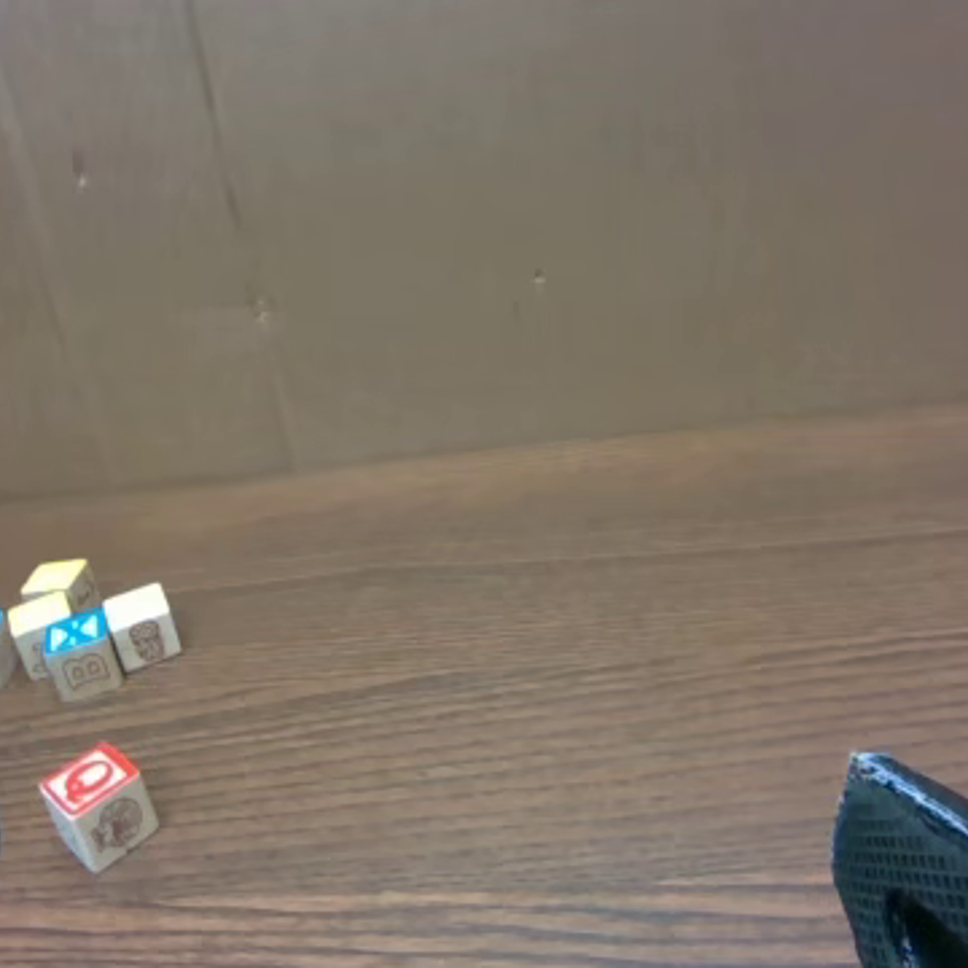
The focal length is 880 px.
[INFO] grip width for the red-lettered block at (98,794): 3.5 centimeters
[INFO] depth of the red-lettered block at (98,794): 33.2 centimeters
